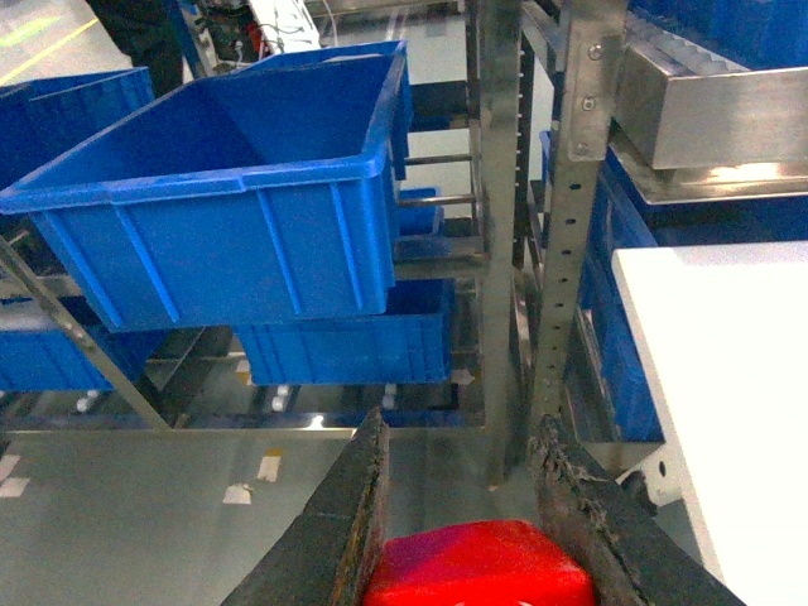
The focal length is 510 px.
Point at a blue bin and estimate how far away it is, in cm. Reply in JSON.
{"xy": [236, 202], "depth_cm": 44.6}
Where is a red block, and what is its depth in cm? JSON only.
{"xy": [481, 562], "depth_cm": 7.4}
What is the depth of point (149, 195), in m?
0.44
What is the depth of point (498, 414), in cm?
91.0
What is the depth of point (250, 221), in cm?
46.0
